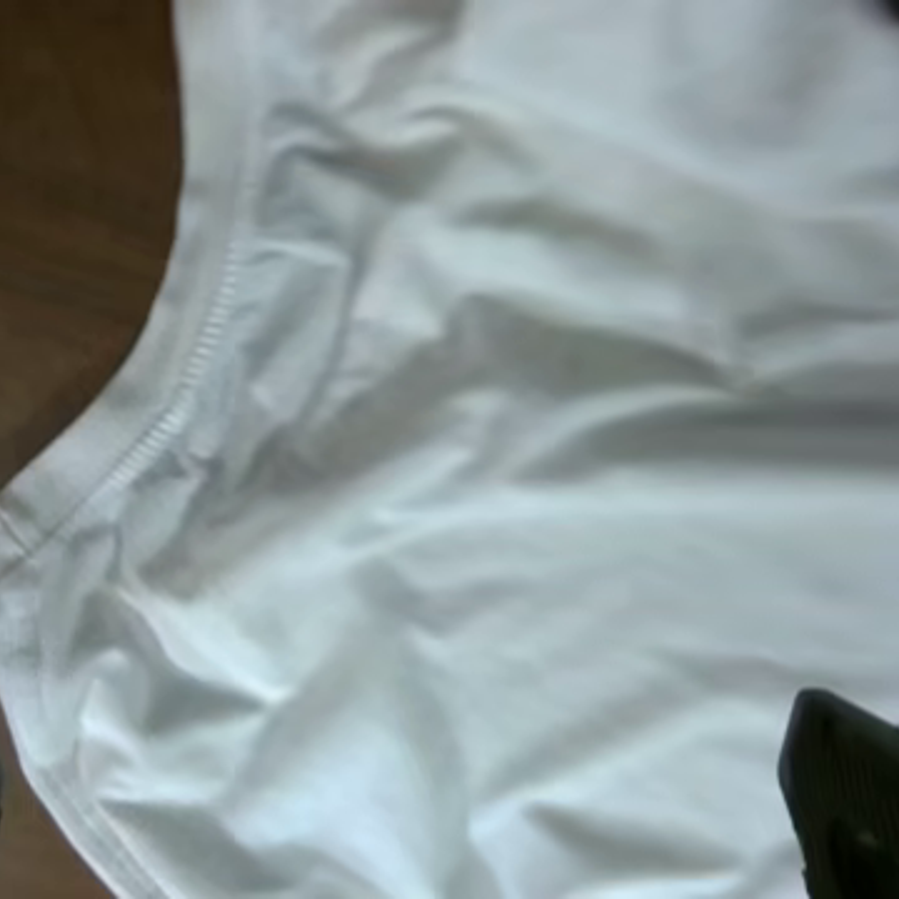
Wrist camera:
Lateral offset, tool tip to the white cloth at x=640, y=413? Reply in plain English. -> I'd say 7 cm to the right.
The white cloth at x=640, y=413 — how far ahead of the fingertips along the approach axis? Reply in plain English. -> Around 15 cm to go.
